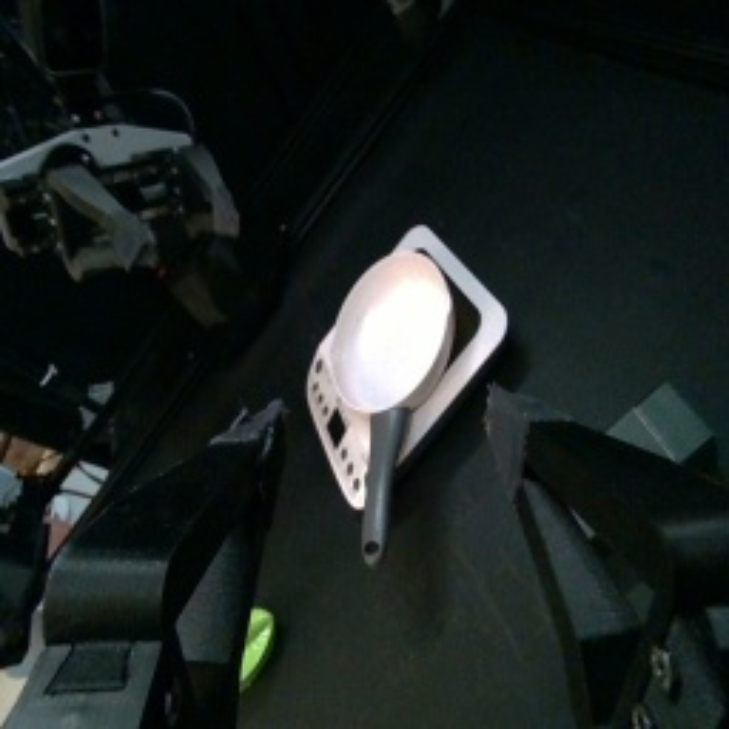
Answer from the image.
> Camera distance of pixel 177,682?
7.6 cm
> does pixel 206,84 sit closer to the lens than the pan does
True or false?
False
